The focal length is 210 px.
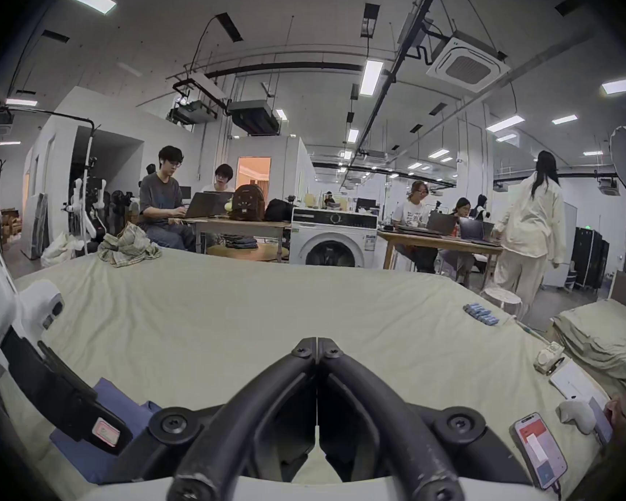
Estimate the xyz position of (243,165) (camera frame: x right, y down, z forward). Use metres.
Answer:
(-2.213, -2.699, 6.009)

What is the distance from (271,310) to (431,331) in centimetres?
42.6

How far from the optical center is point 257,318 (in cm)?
48.3

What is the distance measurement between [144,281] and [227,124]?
6660 mm

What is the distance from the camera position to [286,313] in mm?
521

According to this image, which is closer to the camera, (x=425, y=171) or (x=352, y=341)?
(x=352, y=341)

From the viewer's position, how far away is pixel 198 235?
5.457ft

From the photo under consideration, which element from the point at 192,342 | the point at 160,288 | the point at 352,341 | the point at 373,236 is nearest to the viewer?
the point at 192,342

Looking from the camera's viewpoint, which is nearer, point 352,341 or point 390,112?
point 352,341

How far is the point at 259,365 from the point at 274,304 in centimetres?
25.2

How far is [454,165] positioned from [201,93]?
8421 millimetres

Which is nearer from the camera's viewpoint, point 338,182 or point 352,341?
point 352,341

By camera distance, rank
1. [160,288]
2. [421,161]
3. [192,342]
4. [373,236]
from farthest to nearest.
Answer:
[421,161]
[373,236]
[160,288]
[192,342]

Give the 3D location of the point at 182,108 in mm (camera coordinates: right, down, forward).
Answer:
(-3482, -3759, 3919)

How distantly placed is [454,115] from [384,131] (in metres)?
3.141

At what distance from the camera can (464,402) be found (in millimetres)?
221

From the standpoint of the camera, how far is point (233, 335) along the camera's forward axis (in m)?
0.403

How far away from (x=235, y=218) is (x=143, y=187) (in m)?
0.943

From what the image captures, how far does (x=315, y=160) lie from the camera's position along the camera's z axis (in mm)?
7699

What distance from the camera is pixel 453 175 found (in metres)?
6.262

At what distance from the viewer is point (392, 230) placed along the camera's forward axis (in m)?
1.411

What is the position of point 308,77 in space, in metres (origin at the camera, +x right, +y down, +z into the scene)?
(-0.156, -5.188, 4.794)

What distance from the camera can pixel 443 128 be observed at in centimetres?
549.7
